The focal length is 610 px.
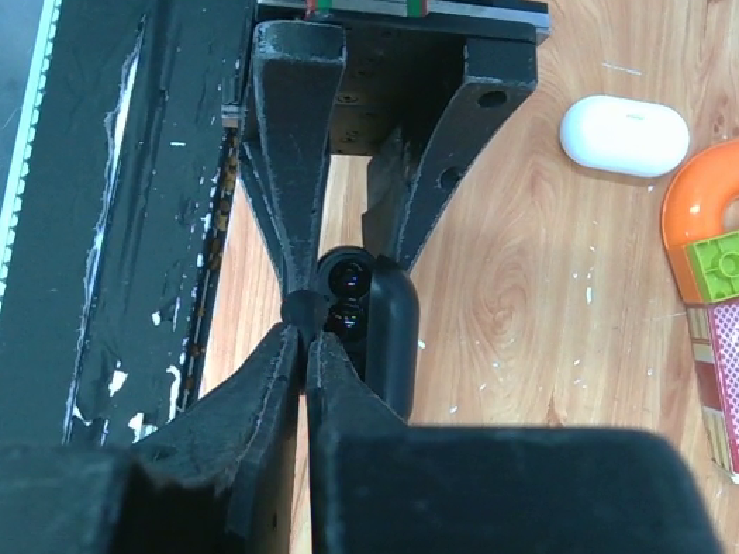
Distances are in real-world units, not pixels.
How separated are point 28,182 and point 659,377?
384 mm

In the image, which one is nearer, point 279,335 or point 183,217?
point 279,335

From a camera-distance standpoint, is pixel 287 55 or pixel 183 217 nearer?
pixel 287 55

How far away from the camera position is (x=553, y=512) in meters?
0.03

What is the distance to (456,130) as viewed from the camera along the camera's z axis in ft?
0.56

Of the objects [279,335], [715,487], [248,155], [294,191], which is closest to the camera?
[279,335]

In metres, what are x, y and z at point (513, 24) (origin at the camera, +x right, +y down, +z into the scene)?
(0.036, -0.065, 0.156)

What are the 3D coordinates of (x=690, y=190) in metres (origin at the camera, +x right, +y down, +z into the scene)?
(0.174, -0.047, 0.340)

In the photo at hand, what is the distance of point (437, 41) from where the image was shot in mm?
153

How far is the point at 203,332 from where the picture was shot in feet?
1.15

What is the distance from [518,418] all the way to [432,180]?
0.20 meters

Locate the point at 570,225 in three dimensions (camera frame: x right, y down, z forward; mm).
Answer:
(114, -29, 351)

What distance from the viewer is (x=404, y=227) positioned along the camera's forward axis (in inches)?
7.68

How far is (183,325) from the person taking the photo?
1.149 ft

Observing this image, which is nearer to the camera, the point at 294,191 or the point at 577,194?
the point at 294,191

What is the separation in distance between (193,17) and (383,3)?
254mm

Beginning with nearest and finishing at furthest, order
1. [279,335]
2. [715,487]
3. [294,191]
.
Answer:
[279,335], [294,191], [715,487]

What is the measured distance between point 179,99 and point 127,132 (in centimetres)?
3.7

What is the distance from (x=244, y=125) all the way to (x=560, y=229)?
21.7 cm

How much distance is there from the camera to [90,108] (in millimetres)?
351

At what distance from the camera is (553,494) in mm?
33

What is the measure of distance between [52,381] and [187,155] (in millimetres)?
157

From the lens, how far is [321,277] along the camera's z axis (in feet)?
0.66
